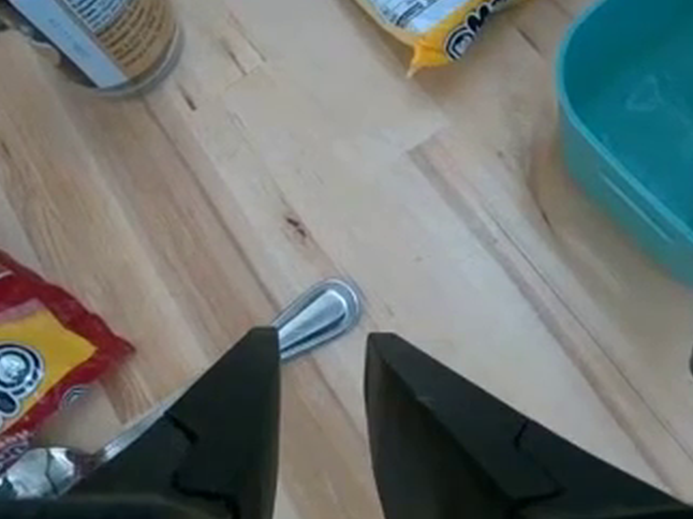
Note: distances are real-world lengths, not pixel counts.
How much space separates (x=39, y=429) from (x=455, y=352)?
168 millimetres

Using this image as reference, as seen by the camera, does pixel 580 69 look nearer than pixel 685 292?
Yes

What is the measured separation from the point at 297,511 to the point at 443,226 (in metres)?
0.119

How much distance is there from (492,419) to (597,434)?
0.628 feet

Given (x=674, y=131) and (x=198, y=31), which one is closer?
(x=674, y=131)

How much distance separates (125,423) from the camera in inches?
10.61

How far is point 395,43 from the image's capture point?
0.290 metres

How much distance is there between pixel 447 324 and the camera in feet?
0.865

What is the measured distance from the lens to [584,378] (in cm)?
25.4

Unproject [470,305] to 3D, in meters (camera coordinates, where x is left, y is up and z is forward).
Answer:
(-0.045, -0.017, 0.264)

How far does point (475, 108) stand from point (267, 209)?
0.091 meters

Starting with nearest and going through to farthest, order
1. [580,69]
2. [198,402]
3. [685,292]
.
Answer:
1. [198,402]
2. [580,69]
3. [685,292]

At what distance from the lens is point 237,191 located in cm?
28.5

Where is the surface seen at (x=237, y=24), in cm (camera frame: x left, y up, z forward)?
(4.9, 10.4, 30.2)

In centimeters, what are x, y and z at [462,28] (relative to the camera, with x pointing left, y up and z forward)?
(-4.1, 8.4, 25.9)

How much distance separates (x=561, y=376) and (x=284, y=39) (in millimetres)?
174

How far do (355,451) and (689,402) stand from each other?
0.114 meters

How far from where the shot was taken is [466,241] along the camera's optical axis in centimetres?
27.0

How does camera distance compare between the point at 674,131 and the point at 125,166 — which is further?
the point at 125,166

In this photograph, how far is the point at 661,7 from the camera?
246 mm

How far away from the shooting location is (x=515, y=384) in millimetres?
256

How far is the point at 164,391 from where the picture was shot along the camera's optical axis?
27.1 centimetres

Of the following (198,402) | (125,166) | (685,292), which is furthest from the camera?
(125,166)
